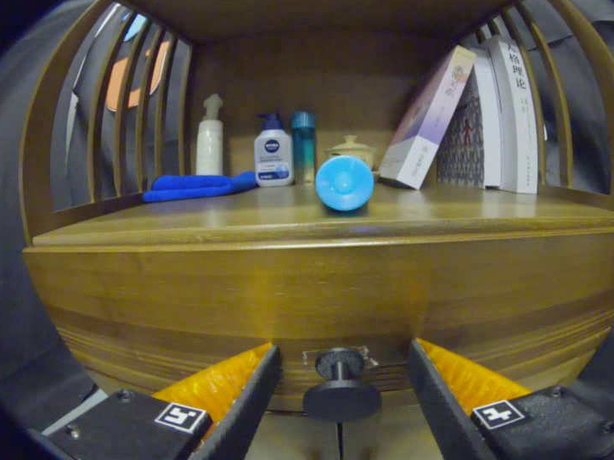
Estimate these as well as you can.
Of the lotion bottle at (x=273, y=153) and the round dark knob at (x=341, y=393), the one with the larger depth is the lotion bottle.
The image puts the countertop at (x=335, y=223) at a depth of 11.9 cm.
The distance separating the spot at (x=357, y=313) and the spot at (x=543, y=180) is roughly 30.0 cm.
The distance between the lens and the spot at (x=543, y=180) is 22.9 cm.
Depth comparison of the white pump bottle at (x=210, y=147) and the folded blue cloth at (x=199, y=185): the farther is the white pump bottle.
